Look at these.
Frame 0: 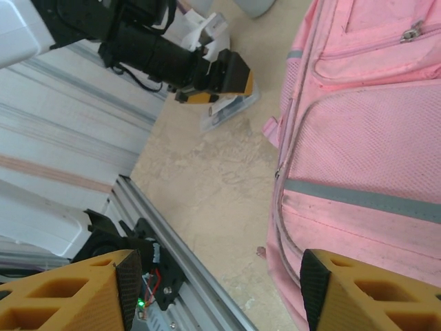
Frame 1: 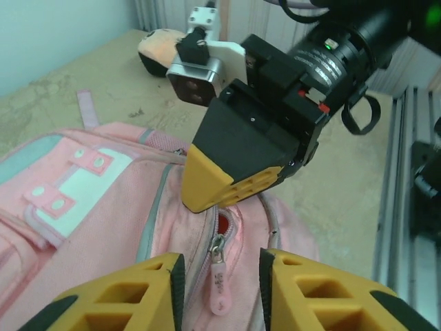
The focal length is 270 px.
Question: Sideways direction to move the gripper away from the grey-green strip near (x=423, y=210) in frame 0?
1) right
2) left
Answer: 2

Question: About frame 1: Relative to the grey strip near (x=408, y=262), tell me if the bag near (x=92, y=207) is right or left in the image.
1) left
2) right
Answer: 1

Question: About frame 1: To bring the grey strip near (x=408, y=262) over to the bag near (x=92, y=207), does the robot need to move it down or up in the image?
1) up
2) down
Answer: 1

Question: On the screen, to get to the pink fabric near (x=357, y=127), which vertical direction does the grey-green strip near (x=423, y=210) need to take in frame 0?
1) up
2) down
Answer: 1

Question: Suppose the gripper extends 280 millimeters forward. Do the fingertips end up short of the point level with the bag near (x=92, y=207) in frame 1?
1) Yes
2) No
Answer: 2

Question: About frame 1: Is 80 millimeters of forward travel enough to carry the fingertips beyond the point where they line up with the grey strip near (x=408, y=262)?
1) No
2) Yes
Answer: 1

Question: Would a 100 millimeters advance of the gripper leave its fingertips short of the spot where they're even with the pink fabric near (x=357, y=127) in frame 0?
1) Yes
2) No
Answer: 1

